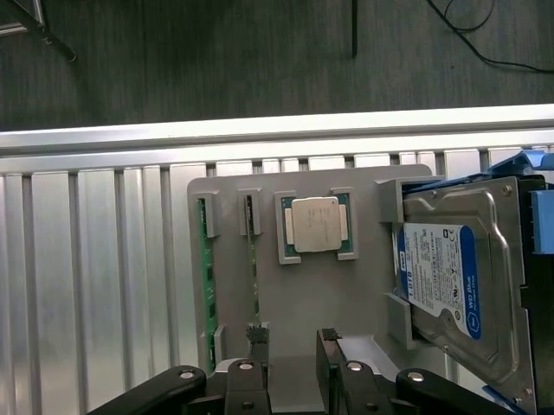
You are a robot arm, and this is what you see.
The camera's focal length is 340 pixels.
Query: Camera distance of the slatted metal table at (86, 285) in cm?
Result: 28.8 cm
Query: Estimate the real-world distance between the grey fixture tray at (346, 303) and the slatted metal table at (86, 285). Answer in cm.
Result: 22.1 cm
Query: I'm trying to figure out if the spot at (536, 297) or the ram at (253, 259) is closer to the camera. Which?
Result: The spot at (536, 297)
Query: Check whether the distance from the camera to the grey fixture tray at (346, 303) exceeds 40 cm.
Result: No
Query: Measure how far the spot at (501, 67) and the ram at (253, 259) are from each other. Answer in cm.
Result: 133.4 cm
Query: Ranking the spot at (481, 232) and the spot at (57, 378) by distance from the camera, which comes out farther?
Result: The spot at (57, 378)
